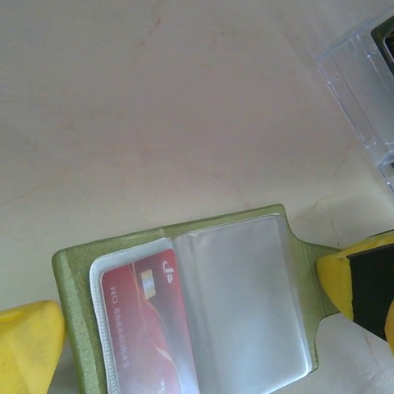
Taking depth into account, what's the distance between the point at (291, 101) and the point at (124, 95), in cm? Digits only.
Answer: 11.8
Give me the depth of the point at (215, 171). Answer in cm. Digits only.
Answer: 19.3
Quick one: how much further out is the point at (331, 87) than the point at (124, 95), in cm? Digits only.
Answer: 6.6
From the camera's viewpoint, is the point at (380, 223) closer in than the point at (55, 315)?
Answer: no
